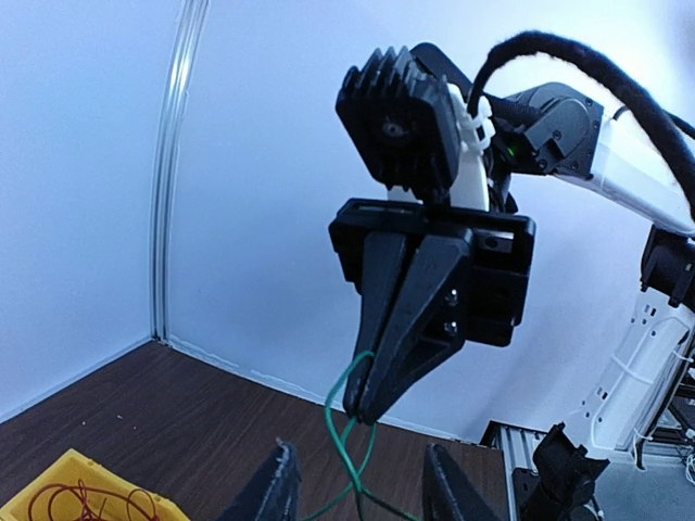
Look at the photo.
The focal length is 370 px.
the spot at pixel (363, 34) z distance from camera:
51cm
distance from camera to the spot at pixel (366, 262):
16cm
depth to the spot at pixel (345, 354):
63cm
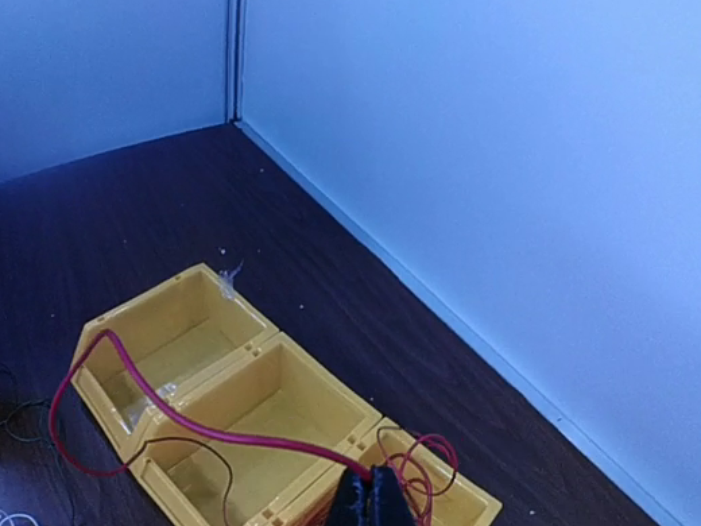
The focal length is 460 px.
the spot at pixel (508, 163) z distance from camera:
44cm
distance from camera to the spot at pixel (441, 309):
58cm
depth to the spot at pixel (507, 151):
44cm
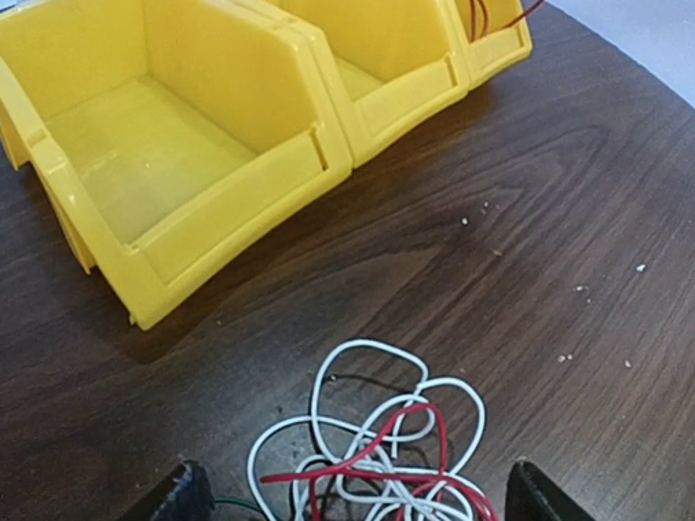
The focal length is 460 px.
the spot at pixel (603, 129) z distance from camera:
34cm
distance from camera to the spot at pixel (443, 39):
26cm
depth to the spot at pixel (161, 399):
17cm
